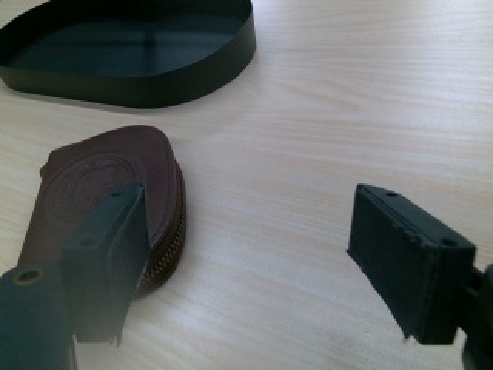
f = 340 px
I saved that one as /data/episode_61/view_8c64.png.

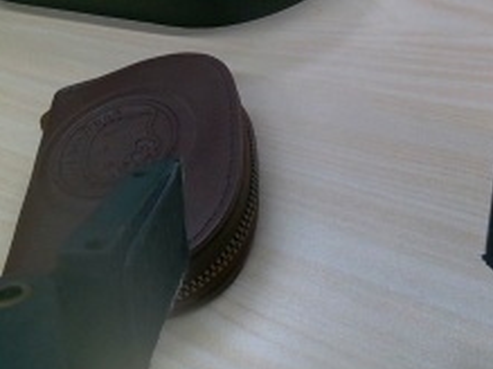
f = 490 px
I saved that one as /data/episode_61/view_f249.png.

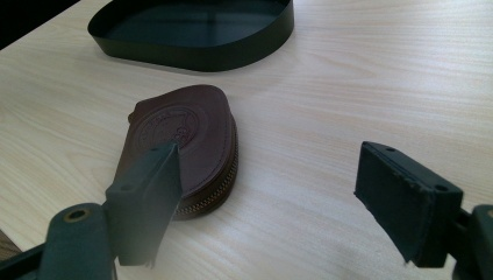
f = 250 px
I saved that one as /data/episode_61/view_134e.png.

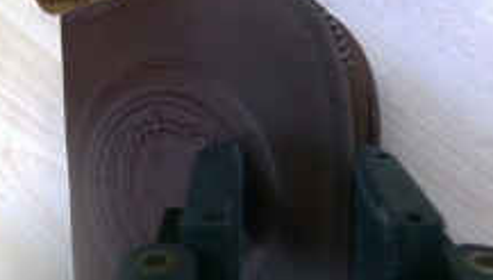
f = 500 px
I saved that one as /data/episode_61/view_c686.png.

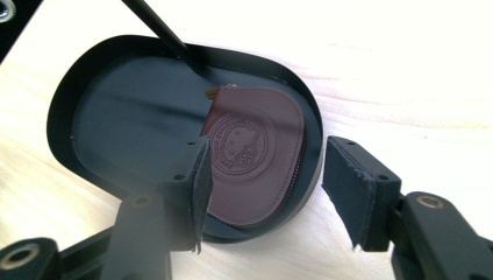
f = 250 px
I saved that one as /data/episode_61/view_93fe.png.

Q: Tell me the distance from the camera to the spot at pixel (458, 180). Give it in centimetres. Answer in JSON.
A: {"estimate_cm": 16.7}
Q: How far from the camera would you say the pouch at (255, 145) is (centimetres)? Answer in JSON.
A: {"estimate_cm": 18.8}
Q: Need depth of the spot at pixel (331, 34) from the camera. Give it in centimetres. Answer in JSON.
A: {"estimate_cm": 23.1}
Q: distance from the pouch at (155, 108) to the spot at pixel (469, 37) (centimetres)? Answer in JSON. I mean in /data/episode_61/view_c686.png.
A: {"estimate_cm": 8.2}
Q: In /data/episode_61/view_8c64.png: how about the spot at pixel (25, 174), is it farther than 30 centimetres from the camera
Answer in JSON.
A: {"estimate": false}
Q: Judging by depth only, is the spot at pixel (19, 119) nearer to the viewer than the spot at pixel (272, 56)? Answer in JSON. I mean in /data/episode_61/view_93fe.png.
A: {"estimate": false}
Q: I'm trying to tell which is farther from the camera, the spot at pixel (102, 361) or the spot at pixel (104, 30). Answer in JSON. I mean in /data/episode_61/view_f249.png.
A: {"estimate": "spot at pixel (104, 30)"}
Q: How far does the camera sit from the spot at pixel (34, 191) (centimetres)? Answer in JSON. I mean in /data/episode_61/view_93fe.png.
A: {"estimate_cm": 28.6}
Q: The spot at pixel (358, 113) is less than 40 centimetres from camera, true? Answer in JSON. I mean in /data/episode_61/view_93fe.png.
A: {"estimate": true}
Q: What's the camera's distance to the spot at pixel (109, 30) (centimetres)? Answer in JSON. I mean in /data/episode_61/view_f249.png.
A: {"estimate_cm": 28.4}
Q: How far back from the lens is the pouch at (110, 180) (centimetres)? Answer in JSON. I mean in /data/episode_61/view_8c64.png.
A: {"estimate_cm": 18.0}
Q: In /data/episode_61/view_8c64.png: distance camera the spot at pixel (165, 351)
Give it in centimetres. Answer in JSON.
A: {"estimate_cm": 14.7}
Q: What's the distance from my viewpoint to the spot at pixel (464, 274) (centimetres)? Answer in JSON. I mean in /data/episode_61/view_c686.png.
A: {"estimate_cm": 6.7}
